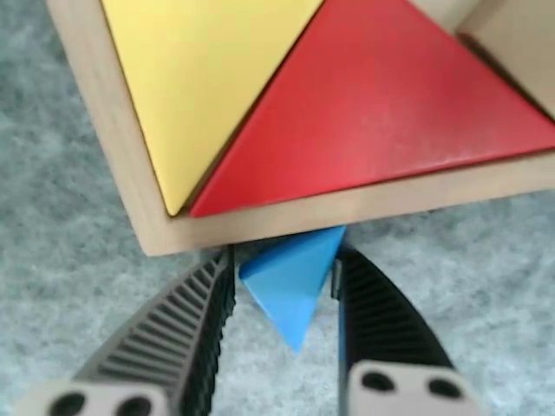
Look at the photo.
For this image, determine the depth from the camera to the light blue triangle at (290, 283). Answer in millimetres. Around 117 millimetres.
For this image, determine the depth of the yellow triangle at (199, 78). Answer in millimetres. Maybe 92 millimetres.
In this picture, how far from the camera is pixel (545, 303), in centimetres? Pixel (545, 303) sits about 13.4 centimetres away.
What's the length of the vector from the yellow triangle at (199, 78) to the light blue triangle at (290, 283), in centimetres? It's about 6.3 centimetres.
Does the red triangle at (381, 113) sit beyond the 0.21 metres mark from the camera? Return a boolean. False
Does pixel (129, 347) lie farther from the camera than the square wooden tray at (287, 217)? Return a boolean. False
